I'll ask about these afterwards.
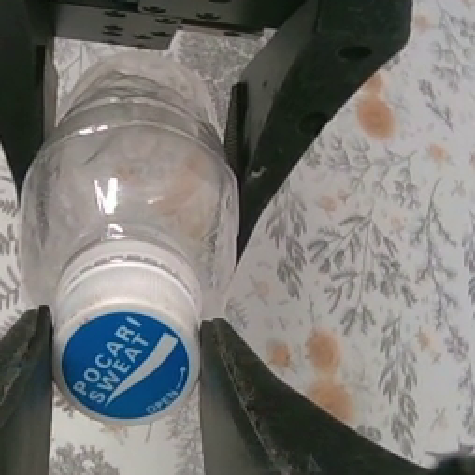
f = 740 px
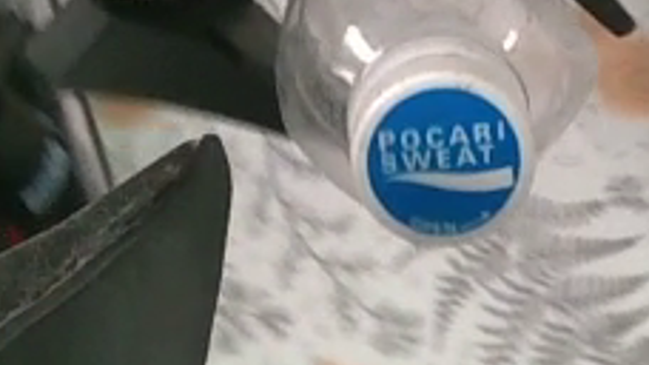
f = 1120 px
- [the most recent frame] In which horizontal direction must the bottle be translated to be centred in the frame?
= left
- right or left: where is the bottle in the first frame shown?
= left
